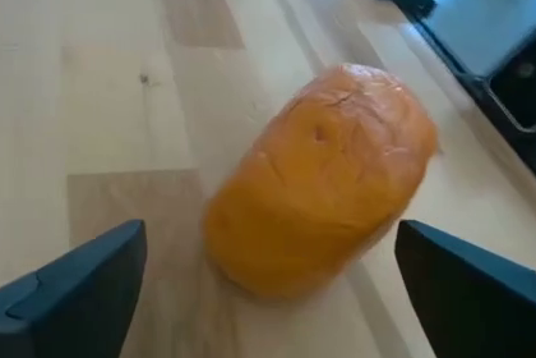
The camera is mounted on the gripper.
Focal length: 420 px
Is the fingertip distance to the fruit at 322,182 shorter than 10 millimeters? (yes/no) No
